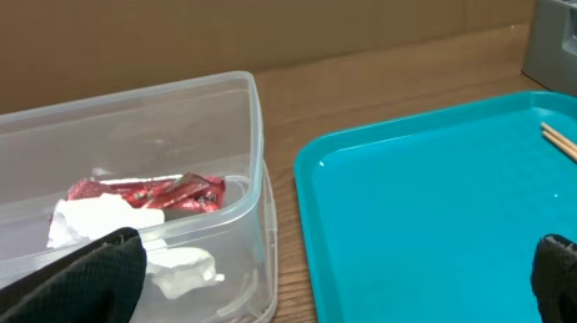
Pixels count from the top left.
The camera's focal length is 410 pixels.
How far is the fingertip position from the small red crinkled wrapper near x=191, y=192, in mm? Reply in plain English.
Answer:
The distance separating the small red crinkled wrapper near x=191, y=192 from the fingertips is 266 mm.
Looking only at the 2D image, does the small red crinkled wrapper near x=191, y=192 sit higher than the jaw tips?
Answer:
Yes.
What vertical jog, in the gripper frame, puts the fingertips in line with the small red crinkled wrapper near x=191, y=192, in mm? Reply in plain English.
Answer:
The gripper's vertical error to the small red crinkled wrapper near x=191, y=192, expressed in its own frame, is 135 mm down.
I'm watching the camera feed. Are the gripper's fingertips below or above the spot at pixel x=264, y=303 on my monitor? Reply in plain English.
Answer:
In the image, the gripper's fingertips are above the spot at pixel x=264, y=303.
